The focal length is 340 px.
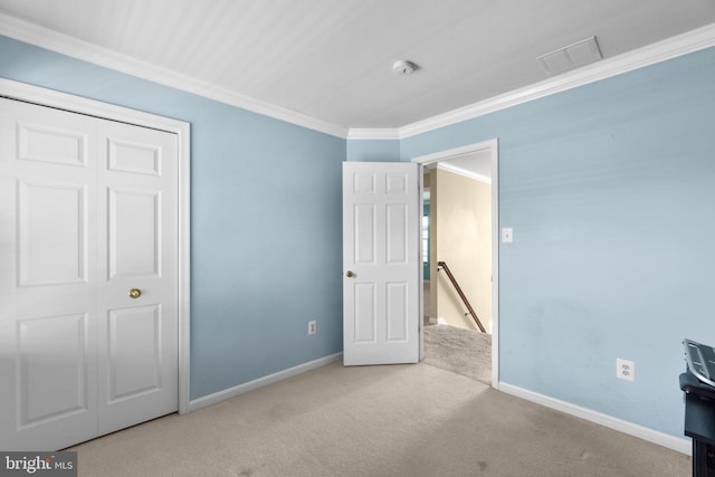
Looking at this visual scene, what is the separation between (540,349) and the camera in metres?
2.53

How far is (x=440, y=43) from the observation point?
197 centimetres

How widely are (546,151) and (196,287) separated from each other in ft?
9.12

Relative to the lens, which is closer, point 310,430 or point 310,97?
point 310,430

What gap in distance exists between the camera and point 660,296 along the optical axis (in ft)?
6.62

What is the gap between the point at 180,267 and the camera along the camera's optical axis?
2.38 metres

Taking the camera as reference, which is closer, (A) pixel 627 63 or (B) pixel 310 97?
(A) pixel 627 63

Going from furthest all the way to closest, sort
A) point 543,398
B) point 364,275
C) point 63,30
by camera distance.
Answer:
1. point 364,275
2. point 543,398
3. point 63,30

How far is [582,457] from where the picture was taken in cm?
189

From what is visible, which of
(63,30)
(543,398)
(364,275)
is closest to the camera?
(63,30)

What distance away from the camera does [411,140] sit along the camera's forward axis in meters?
3.43

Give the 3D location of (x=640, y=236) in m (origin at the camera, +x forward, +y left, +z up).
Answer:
(2.09, -1.77, 0.01)

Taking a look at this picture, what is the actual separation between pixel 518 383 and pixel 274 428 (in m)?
1.87

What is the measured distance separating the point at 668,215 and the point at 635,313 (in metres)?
0.63

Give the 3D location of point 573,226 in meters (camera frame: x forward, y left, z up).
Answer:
(2.37, -1.53, 0.09)

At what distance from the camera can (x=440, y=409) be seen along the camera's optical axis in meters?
2.44

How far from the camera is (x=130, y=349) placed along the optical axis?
2.19m

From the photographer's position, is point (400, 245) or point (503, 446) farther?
point (400, 245)

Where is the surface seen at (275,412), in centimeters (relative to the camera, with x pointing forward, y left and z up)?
(240, 59, -125)

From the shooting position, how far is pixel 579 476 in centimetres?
174

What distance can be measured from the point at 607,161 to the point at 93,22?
10.4 ft

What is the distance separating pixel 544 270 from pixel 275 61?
241 centimetres

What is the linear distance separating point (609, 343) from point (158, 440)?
2941 mm
